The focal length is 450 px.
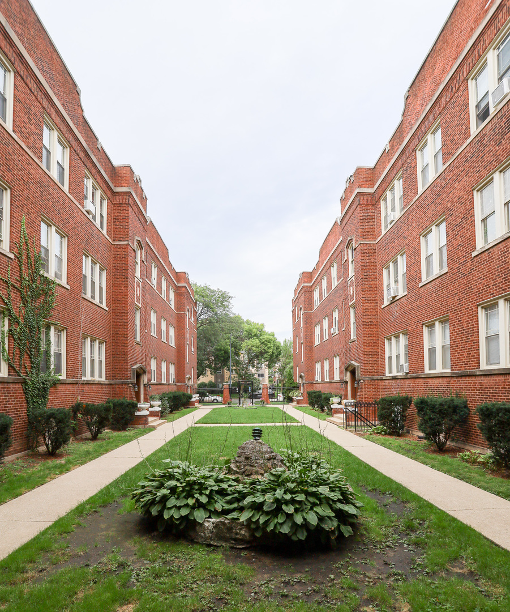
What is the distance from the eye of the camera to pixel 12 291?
416 inches

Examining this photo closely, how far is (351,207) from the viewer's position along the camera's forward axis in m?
20.9

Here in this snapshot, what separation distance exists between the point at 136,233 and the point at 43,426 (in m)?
12.2

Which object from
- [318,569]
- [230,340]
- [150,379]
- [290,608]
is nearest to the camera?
[290,608]

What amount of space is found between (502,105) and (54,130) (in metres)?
11.9

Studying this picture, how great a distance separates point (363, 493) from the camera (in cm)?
689

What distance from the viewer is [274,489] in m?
5.23

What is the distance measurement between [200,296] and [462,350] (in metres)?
45.9

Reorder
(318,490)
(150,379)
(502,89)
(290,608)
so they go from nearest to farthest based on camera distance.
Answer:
(290,608) → (318,490) → (502,89) → (150,379)

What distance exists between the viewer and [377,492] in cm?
708

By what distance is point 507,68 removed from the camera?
31.4 ft

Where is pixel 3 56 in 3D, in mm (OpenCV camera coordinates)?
(-5738, -5680, 10352)

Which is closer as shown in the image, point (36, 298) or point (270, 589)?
point (270, 589)

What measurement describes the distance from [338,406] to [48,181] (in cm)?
1596

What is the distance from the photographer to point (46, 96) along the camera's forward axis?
41.7ft

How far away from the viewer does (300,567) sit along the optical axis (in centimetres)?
438

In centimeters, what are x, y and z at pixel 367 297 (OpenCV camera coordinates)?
(477, -37, 1925)

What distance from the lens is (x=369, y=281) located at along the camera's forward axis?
1933 centimetres

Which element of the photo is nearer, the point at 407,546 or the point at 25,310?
the point at 407,546

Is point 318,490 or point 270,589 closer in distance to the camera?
point 270,589

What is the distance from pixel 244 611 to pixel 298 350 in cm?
3952

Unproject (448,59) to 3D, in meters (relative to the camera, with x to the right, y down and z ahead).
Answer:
(5.31, -6.75, 12.48)

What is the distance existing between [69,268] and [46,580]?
462 inches
